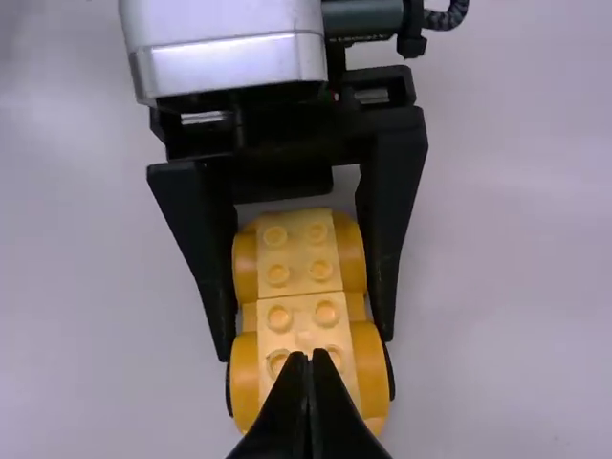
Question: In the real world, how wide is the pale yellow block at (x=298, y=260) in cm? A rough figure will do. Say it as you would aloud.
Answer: three centimetres

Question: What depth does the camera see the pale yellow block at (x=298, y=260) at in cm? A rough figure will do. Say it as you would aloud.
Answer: fourteen centimetres

